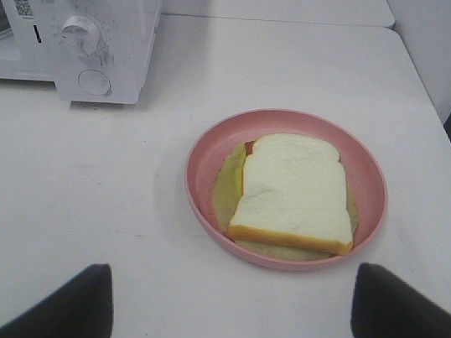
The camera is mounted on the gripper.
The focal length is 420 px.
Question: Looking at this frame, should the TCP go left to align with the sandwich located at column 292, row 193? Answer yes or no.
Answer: no

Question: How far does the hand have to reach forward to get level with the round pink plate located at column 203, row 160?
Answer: 13 inches

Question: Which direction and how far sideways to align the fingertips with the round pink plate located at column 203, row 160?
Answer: left by 1 inch

